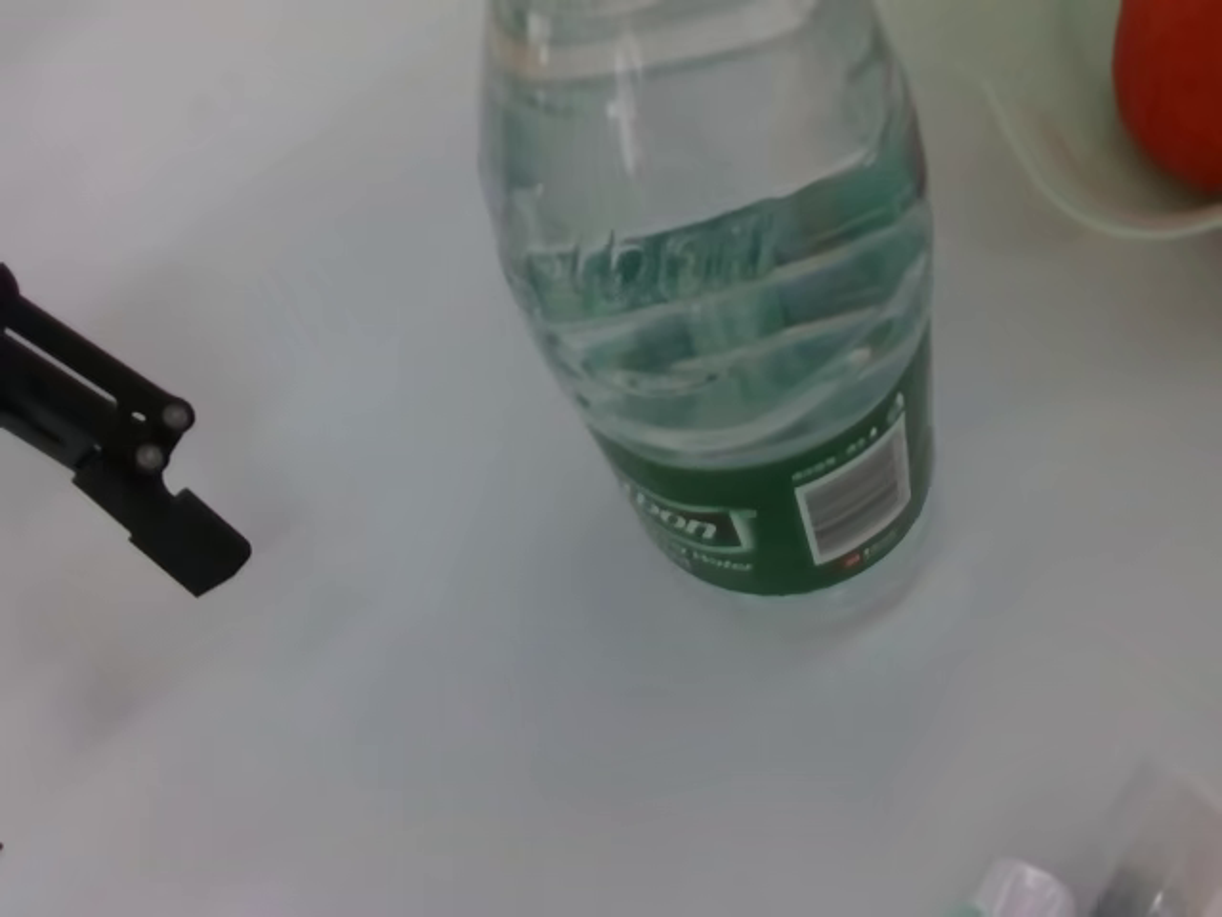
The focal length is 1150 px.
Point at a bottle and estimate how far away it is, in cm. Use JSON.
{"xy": [701, 167], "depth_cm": 13.2}
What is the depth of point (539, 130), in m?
0.14
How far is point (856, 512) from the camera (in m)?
0.19
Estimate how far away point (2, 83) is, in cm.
39.4
